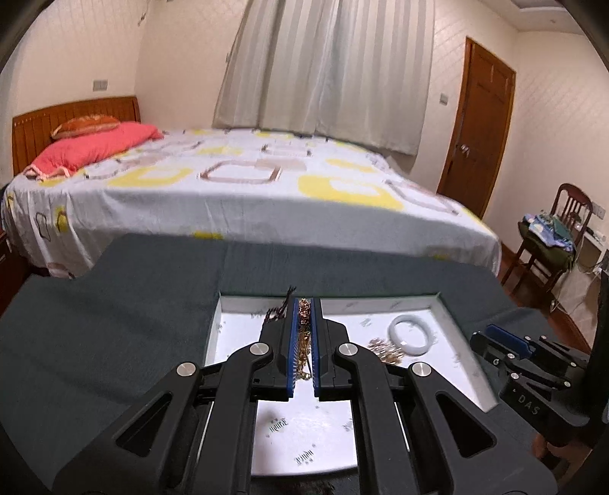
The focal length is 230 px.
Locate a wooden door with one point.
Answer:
(480, 126)

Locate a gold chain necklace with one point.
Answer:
[303, 343]

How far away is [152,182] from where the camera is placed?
0.500 m

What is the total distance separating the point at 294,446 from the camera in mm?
157

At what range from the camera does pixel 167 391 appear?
4.8 cm

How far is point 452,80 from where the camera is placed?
1396 millimetres

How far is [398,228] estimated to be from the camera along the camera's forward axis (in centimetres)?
50.5

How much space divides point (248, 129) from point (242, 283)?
1.617 metres

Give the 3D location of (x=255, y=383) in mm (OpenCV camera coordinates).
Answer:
(-15, 41, 61)

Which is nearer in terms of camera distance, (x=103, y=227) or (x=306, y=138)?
(x=103, y=227)

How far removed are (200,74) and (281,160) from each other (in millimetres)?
1424

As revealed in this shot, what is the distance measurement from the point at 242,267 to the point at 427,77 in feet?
6.749

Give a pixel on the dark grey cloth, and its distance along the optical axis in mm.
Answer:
(114, 324), 222 mm

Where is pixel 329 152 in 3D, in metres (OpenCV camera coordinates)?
(0.130, -0.488, 1.154)

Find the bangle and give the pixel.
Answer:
(413, 335)

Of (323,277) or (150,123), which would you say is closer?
(323,277)

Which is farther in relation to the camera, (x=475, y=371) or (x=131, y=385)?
(x=475, y=371)

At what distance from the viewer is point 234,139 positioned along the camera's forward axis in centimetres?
116.0

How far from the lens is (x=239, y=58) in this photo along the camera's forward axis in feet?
4.216

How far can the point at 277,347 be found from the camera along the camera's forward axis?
0.080 metres

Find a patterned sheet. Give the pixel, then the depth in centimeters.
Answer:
(247, 183), 54.6 centimeters

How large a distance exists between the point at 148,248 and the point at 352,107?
1.666 meters
